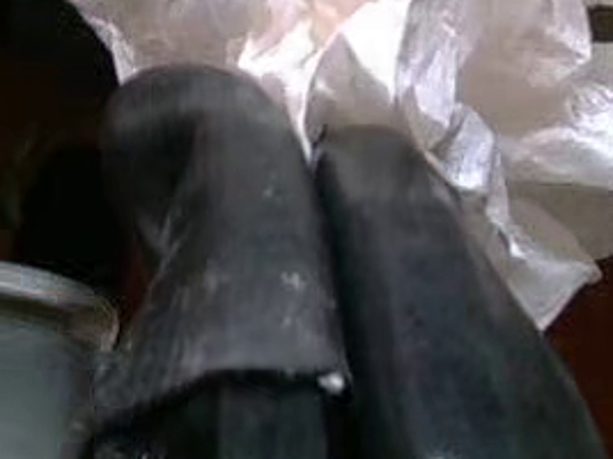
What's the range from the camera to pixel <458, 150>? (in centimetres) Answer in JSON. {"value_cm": 10.1}
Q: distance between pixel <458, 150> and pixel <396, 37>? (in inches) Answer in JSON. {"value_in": 0.6}
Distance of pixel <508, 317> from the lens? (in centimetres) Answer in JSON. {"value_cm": 6.5}
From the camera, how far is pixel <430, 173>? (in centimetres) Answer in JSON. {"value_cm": 8.2}
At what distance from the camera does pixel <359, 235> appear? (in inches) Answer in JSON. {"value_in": 2.7}
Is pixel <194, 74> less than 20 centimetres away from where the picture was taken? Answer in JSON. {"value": true}
